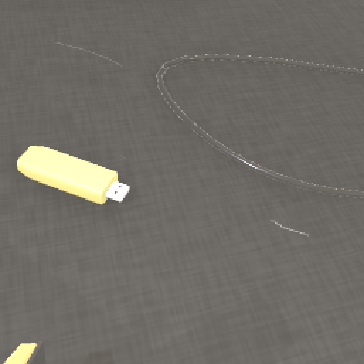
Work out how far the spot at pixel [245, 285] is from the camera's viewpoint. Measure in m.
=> 0.202 metres.
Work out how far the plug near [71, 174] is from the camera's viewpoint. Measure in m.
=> 0.224 metres.
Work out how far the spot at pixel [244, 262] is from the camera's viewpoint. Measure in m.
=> 0.209 metres.
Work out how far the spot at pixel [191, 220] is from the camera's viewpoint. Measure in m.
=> 0.221 metres.
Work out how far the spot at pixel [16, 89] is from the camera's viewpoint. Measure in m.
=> 0.269 metres.
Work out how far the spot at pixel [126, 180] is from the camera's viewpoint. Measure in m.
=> 0.234 metres.
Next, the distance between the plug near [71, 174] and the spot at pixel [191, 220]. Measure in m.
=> 0.052 metres.
